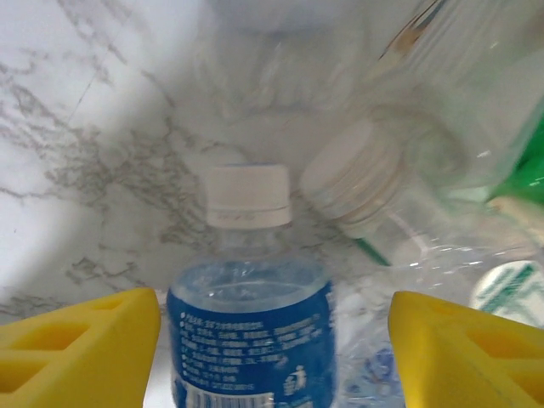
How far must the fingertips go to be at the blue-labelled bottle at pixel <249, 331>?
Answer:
1.2 centimeters
